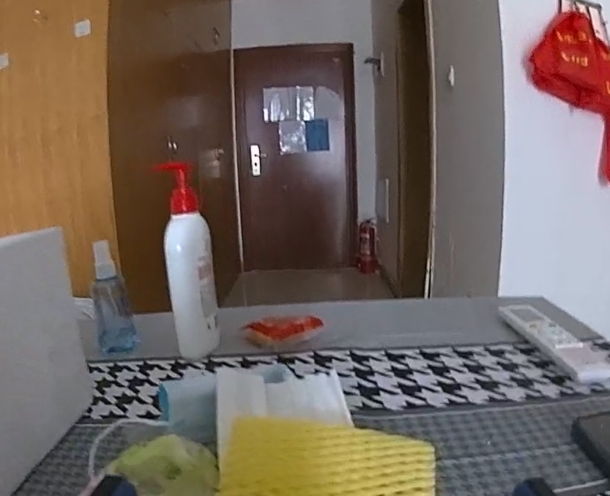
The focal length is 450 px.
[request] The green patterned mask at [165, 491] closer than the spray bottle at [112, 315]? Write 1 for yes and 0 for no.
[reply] 1
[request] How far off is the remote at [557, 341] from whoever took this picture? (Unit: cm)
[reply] 39.6 cm.
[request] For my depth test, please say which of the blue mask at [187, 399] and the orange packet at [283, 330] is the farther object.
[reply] The orange packet.
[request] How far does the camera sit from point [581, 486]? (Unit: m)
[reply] 0.213 m.
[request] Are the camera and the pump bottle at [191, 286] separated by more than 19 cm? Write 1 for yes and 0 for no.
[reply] 1
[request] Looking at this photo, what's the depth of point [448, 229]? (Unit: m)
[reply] 1.910 m.
